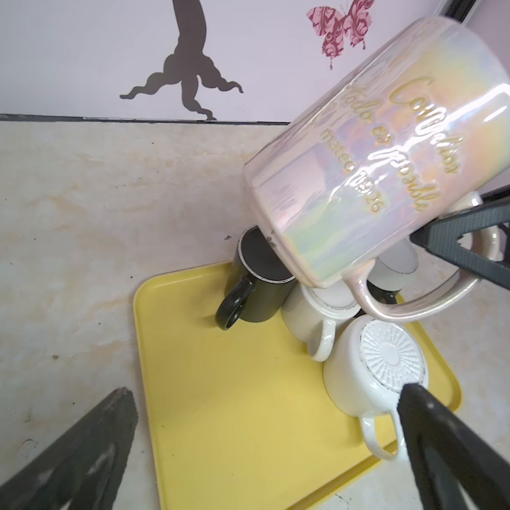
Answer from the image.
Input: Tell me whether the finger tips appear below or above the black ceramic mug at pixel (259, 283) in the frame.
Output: Below.
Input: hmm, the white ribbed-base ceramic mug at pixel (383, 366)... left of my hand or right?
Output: Right.
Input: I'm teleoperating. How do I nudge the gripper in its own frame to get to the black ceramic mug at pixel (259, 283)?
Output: Left 3 mm / down 84 mm / forward 192 mm.
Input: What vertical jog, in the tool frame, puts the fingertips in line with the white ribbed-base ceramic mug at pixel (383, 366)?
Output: Down 145 mm.
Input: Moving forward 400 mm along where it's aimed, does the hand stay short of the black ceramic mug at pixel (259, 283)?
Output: No.
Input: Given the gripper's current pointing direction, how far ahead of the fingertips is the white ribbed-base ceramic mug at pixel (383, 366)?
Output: 141 mm.
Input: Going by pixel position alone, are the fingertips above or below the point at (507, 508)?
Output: Above.
